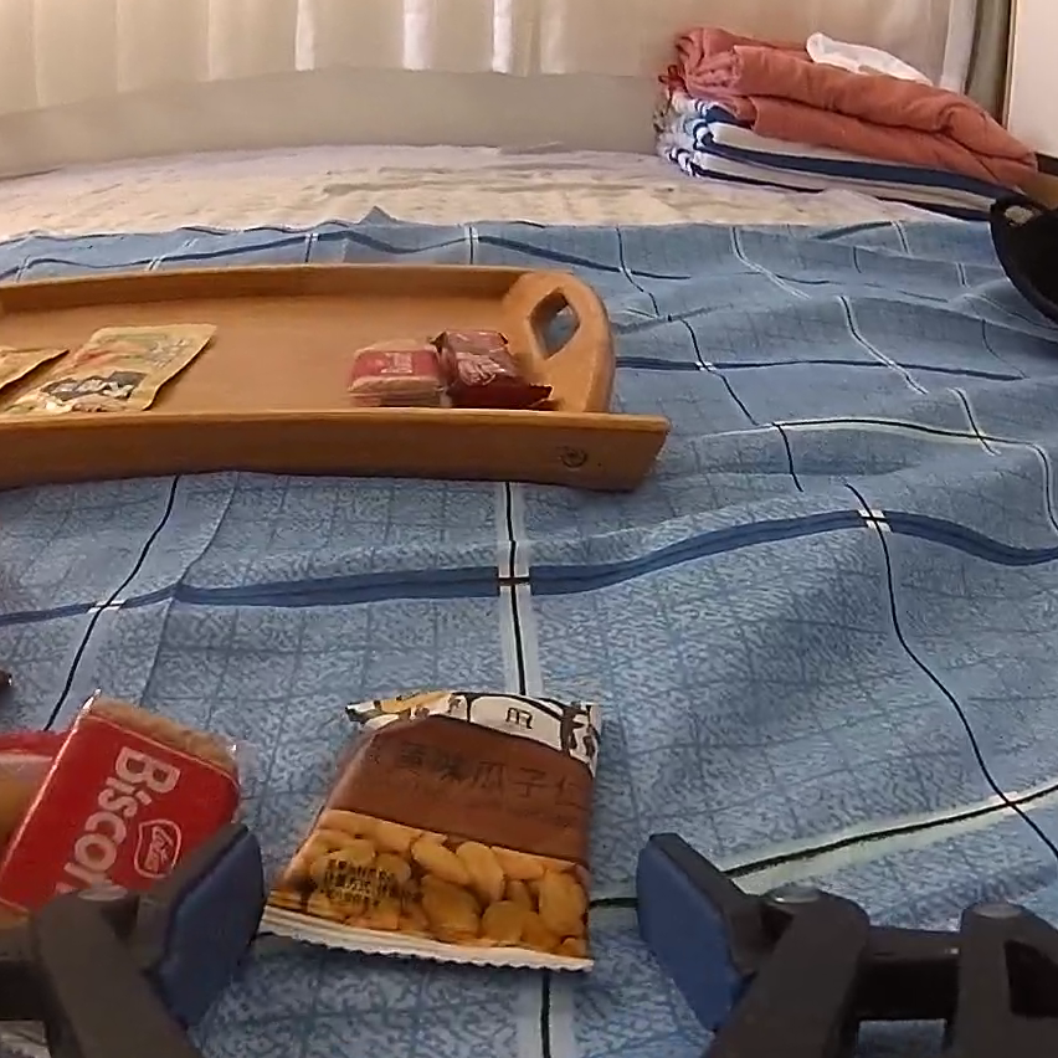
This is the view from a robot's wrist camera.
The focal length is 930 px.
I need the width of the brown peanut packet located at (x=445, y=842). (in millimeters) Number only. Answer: 48
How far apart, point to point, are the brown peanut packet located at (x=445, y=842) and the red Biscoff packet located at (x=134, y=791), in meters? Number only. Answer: 0.057
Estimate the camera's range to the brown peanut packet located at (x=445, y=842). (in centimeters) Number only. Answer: 15.8
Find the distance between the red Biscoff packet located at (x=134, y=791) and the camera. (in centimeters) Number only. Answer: 15.9
